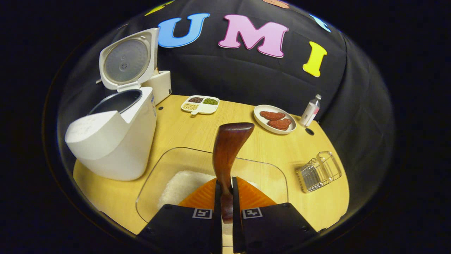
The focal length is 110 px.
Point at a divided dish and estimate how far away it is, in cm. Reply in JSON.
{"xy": [199, 104], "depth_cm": 47.0}
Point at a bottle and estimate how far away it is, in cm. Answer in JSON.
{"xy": [310, 111], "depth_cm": 40.7}
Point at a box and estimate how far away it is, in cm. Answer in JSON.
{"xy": [160, 86], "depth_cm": 42.4}
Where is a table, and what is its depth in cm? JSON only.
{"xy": [183, 130], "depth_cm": 35.0}
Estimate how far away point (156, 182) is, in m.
0.19
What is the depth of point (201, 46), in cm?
42.9
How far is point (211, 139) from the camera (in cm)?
33.6
